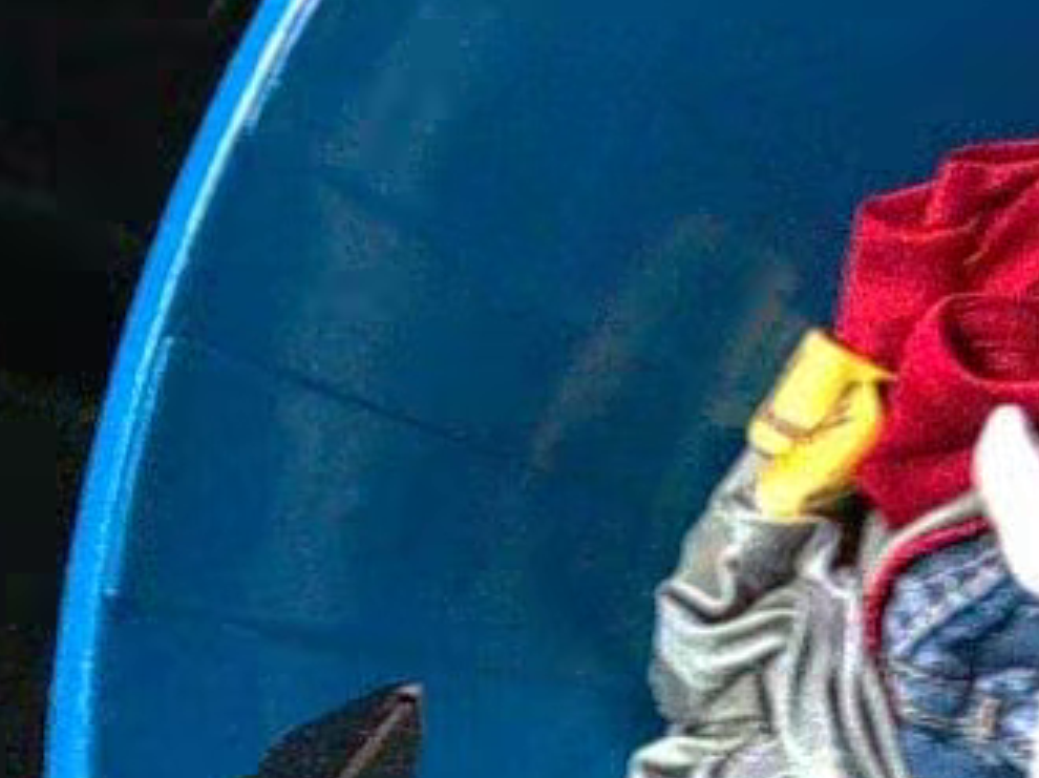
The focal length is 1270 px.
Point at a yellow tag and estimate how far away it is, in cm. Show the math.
Location: (820, 423)
Opposite edges: (763, 511), (856, 358)
Size in pixels = sqrt((856 - 763)^2 + (511 - 358)^2) = 179 px
Actual size: about 4.1 cm
Distance = focal length * actual size / size in pixels = 1270 * 4.1 / 179 = 29.1 cm
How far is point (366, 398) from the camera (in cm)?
26.7
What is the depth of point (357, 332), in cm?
25.9
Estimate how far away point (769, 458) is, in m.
0.308
